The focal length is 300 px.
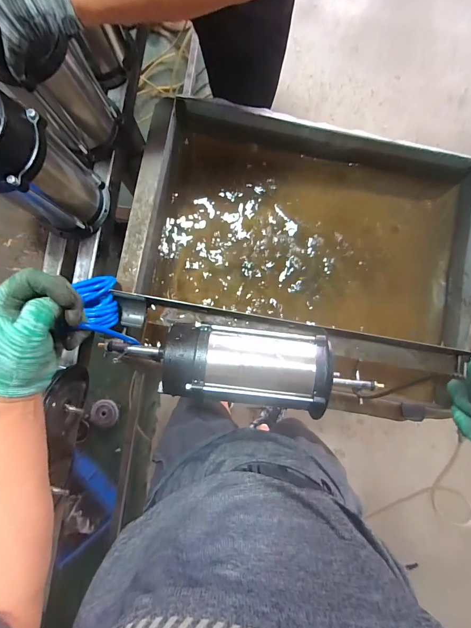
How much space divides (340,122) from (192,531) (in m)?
1.690

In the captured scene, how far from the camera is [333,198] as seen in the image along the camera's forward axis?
78.2 cm

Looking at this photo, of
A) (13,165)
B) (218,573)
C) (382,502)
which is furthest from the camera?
(382,502)

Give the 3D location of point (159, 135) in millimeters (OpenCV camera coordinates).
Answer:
(-157, -372, 625)

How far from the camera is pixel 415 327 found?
73.9 cm

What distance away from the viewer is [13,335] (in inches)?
11.41

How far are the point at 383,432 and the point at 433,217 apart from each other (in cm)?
99.4

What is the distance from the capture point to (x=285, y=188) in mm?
768

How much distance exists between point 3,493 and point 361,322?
0.744 metres

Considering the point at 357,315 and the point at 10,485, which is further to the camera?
the point at 357,315

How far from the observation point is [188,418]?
627 mm

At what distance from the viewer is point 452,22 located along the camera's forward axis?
1.481 meters

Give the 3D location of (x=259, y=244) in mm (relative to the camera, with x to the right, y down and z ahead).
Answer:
(57, -162, 696)

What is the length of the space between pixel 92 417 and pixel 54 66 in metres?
1.262

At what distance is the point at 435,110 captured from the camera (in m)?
1.473

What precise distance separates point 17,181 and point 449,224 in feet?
2.924

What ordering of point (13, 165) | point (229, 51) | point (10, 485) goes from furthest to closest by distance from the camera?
1. point (229, 51)
2. point (13, 165)
3. point (10, 485)

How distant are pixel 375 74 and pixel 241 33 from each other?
3.803 ft

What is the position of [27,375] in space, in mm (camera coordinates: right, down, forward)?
(-212, 62, 311)

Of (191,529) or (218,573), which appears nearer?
(218,573)

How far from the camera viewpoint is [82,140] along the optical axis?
57.7 cm

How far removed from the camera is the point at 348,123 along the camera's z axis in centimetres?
142.0

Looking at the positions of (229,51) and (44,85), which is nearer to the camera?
(44,85)
